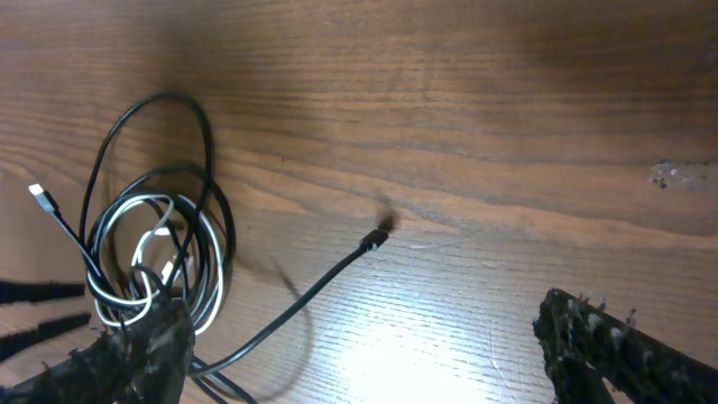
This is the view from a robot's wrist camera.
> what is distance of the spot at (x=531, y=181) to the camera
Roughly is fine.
It's 0.22 m away.
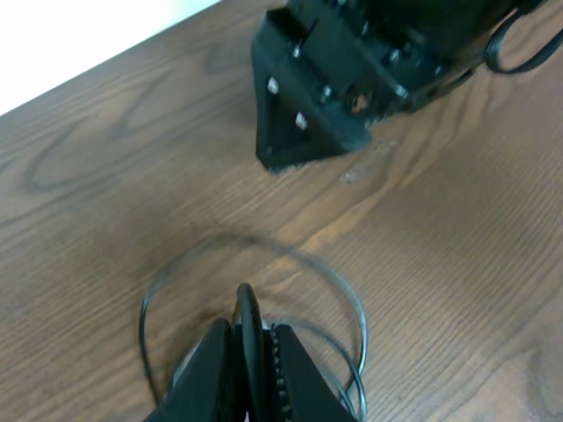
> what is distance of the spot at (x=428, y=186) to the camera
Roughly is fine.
It's 0.41 m away.
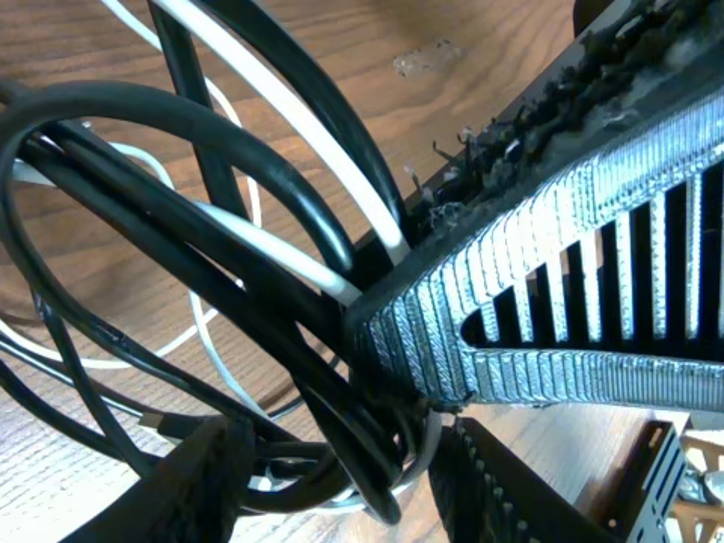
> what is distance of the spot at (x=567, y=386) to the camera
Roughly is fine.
It's 0.07 m away.
